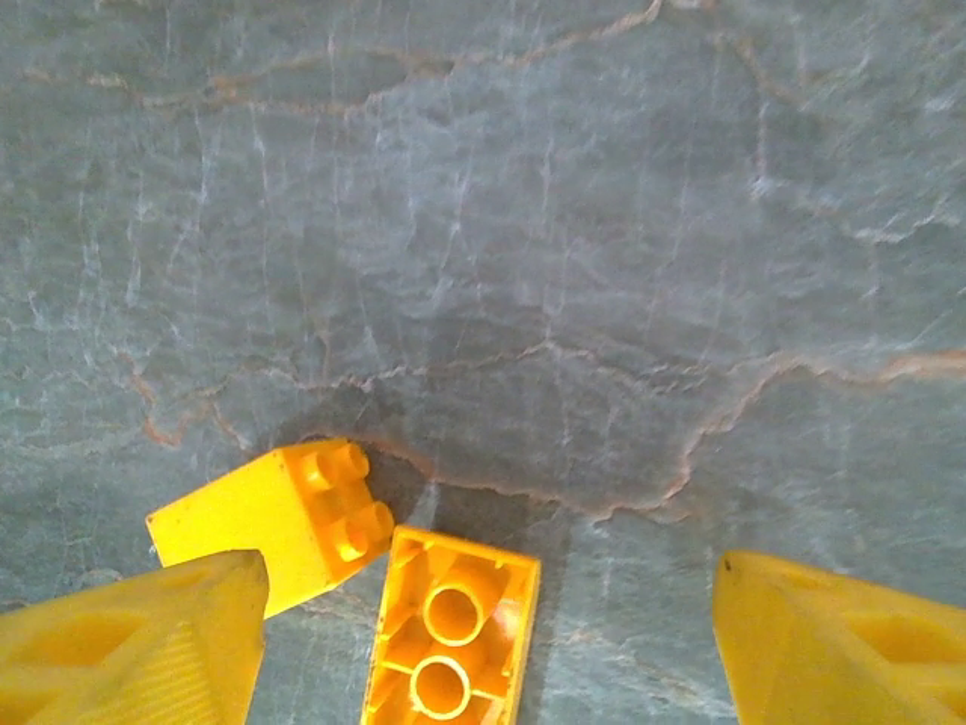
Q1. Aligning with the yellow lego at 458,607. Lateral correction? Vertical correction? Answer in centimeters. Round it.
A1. Left by 1 cm / down by 3 cm.

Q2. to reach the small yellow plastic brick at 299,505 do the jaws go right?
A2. No.

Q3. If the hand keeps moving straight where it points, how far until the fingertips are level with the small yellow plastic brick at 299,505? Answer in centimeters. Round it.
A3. 3 cm.

